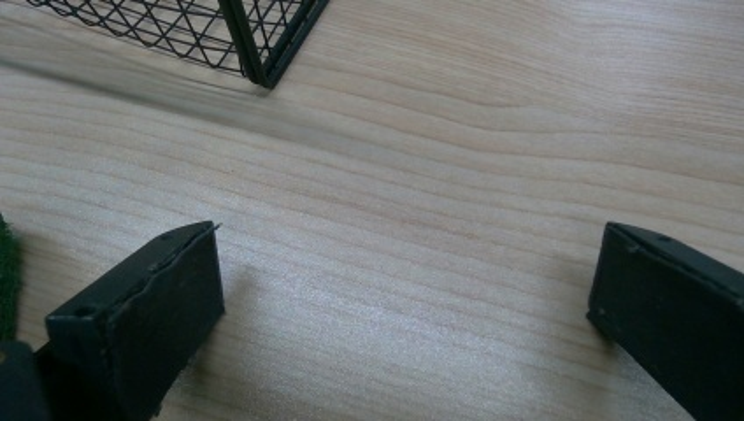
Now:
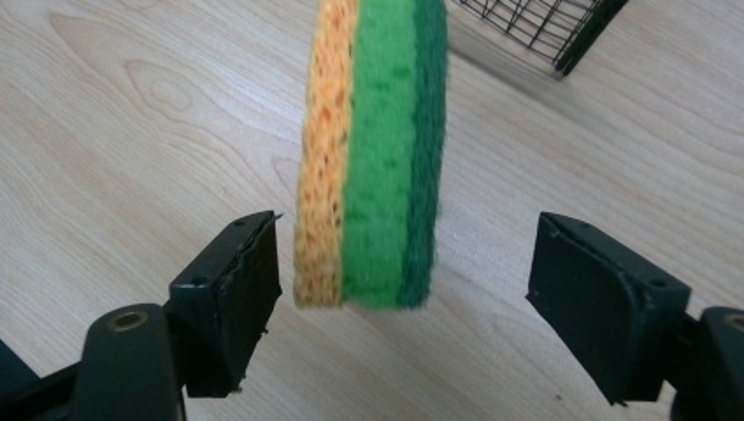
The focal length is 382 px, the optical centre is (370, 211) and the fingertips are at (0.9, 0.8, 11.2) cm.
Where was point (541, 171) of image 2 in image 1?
[249, 221]
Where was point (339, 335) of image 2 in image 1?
out of view
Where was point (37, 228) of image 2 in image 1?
out of view
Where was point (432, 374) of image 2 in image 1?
out of view
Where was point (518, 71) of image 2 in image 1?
[207, 97]
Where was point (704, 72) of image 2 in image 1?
[443, 50]
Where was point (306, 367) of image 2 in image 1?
out of view
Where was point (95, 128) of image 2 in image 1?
out of view
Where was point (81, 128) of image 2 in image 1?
out of view
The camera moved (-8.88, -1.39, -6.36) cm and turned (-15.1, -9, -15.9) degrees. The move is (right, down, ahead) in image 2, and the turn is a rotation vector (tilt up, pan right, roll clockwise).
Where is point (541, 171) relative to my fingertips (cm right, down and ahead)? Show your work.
Same point in image 1: (249, 221)
Lens distortion: small
Without the rotation = (249, 221) rotated by (15.1, 9, 15.9) degrees = (325, 95)
Disparity in x = 325 - 541 = -216 px
Pixels from centre = 325 - 370 = -45 px
Depth = (focal length * move right - pixels from centre * move ahead) / disparity = (382 * (-8.88) - (-45) * (-6.36)) / (-216) = (-3392.16 - 286.2) / (-216) = -3678.36 / (-216) = 17.0 cm
Right of the camera = (x - centre x) * depth / focal length = (541 - 370) * 17.0 / 382 = 7.6 cm
Down from the camera = (y - centre y) * depth / focal length = (171 - 211) * 17.0 / 382 = -1.8 cm
From the fingertips = (right, down, depth) - fingertips = (7.6, -1.8, 17.0) - (0.9, 0.8, 11.2) = (6.7, -2.6, 5.8) cm
Between the fingers? no
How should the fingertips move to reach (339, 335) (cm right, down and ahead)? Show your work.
Same point in image 1: out of view, so can't triangulate
Estimated depth ≈ 16.1 cm
Right of the camera = (x - centre x) * depth / focal length = (339 - 370) * 16.1 / 382 = -1.3 cm
Down from the camera = (y - centre y) * depth / focal length = (335 - 211) * 16.1 / 382 = 5.2 cm
From the fingertips = (right, down, depth) - fingertips = (-1.3, 5.2, 16.1) - (0.9, 0.8, 11.2) = (-2.2, 4.4, 4.9) cm
Between the fingers? no
